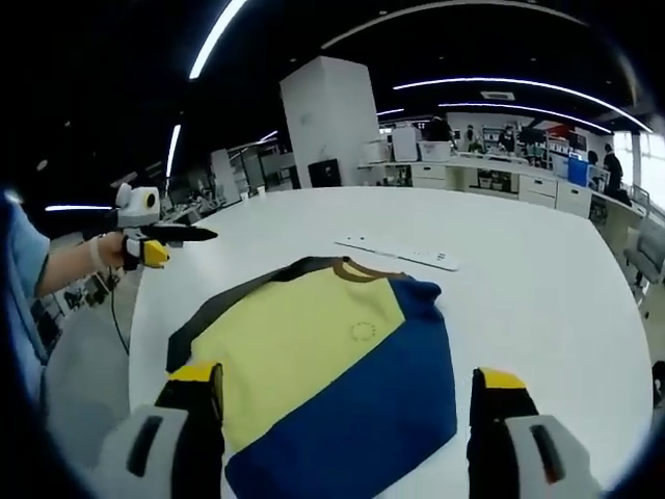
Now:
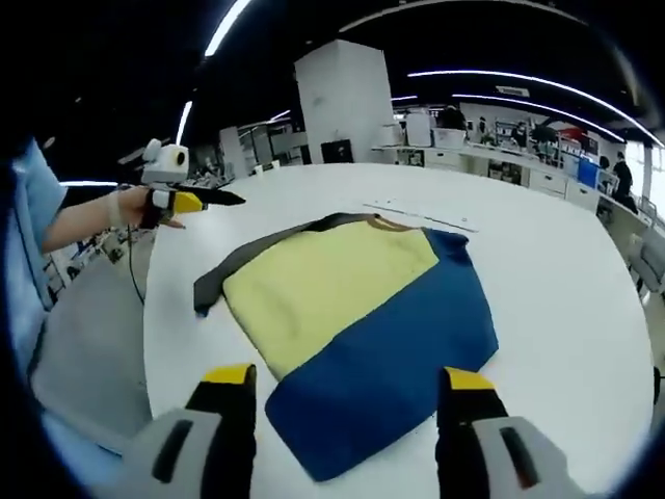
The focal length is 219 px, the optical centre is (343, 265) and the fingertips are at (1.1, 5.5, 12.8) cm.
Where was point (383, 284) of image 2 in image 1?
[340, 352]
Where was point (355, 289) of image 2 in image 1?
[310, 359]
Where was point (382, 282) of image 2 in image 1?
[339, 349]
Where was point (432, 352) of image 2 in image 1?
[389, 437]
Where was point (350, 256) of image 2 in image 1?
[310, 315]
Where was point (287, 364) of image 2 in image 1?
[239, 440]
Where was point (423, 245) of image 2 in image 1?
[389, 300]
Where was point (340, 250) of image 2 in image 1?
[301, 306]
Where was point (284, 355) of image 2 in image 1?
[236, 429]
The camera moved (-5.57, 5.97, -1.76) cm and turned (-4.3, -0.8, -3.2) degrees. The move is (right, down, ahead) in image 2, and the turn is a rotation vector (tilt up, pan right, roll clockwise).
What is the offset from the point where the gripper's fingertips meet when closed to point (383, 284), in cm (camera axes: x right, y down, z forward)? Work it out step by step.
Same point in image 1: (340, 352)
Lens distortion: too large to triangulate
Depth ≈ 26.8 cm
Right of the camera = (x − centre x) × depth ÷ focal length = (383 − 343) × 26.8 ÷ 219 = 4.9 cm
Down from the camera = (y − centre y) × depth ÷ focal length = (284 − 265) × 26.8 ÷ 219 = 2.3 cm
Offset = (right, down, depth) − fingertips = (4.9, 2.3, 26.8) − (1.1, 5.5, 12.8) = (3.8, -3.2, 14.0) cm
Between the fingers? no
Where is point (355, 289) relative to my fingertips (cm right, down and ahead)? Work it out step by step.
Same point in image 1: (310, 359)
Lens distortion: too large to triangulate
Depth ≈ 26.4 cm
Right of the camera = (x − centre x) × depth ÷ focal length = (355 − 343) × 26.4 ÷ 219 = 1.4 cm
Down from the camera = (y − centre y) × depth ÷ focal length = (289 − 265) × 26.4 ÷ 219 = 2.9 cm
Offset = (right, down, depth) − fingertips = (1.4, 2.9, 26.4) − (1.1, 5.5, 12.8) = (0.3, -2.6, 13.6) cm
Between the fingers? no
